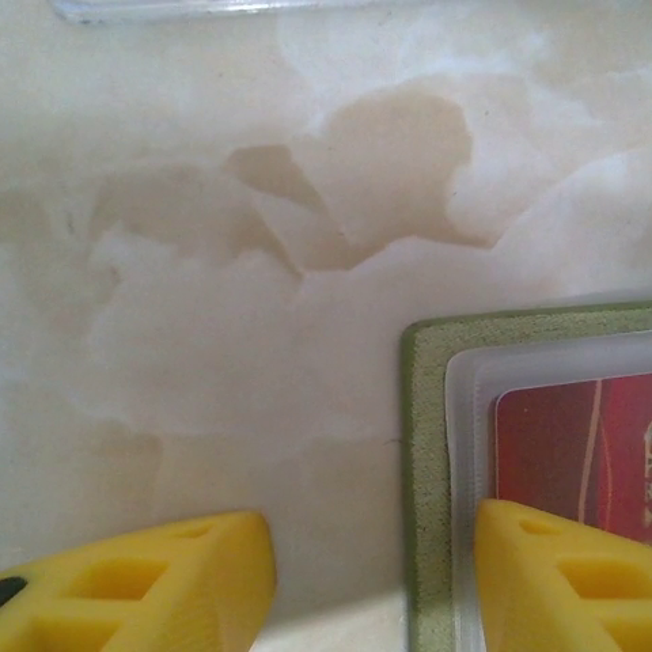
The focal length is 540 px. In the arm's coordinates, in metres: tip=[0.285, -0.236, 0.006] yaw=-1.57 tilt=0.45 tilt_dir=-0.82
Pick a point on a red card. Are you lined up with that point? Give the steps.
Red card: at (625, 435)
Where the gripper would land: (359, 520)
Error right in the image: about 0.056 m
Error up in the image: about 0.011 m
Image right, in the arm's axes = (cos(yaw), sin(yaw)) = (cos(-1.57), sin(-1.57)) = (0.001, -1.000)
Image up, in the arm's axes = (-sin(yaw), cos(yaw)) = (1.000, 0.001)
Move = error right * image right + error up * image up = 0.056 * (0.001, -1.000) + 0.011 * (1.000, 0.001) = (0.011, -0.056) m
Goal = tip + move = (0.285, -0.236) + (0.011, -0.056) = (0.296, -0.292) m
Distance to move = sqrt(0.011^2 + (-0.056)^2) = 0.057 m
Lined up (within 0.02 m)? 0.057 >= 0.02, so no
